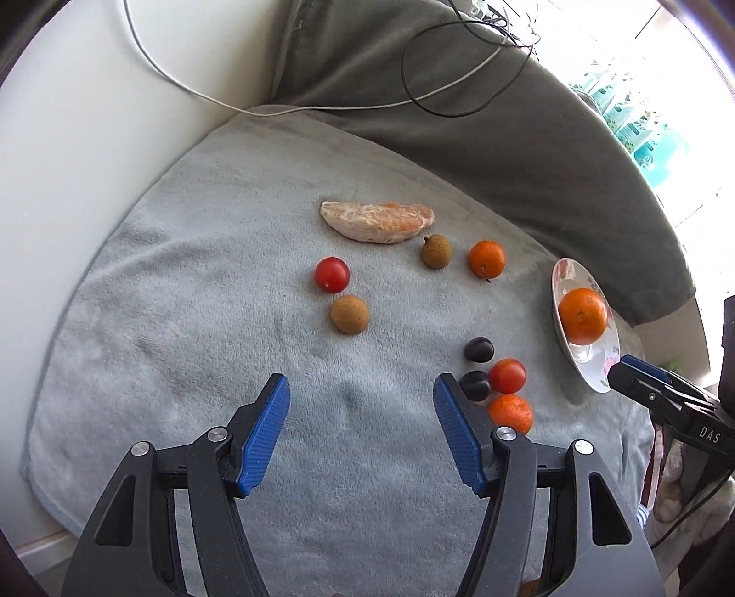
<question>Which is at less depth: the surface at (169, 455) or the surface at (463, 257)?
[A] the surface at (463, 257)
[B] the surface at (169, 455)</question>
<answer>[B]</answer>
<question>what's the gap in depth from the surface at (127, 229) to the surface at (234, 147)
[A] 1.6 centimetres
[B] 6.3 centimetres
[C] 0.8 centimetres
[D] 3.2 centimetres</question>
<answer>[B]</answer>
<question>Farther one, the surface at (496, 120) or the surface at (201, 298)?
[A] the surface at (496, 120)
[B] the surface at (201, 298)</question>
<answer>[A]</answer>
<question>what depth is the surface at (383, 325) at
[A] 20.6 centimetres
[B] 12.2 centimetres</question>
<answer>[A]</answer>
